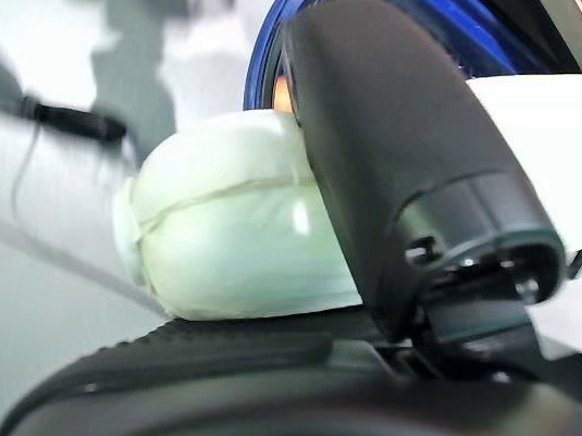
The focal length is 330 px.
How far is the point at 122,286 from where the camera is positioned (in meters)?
0.612

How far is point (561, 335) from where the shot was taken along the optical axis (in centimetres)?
88.8

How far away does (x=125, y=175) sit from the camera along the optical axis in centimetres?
58.7

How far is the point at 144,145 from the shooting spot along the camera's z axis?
0.587 m

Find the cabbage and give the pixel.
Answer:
(230, 234)

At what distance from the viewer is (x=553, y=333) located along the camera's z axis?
88.0 centimetres
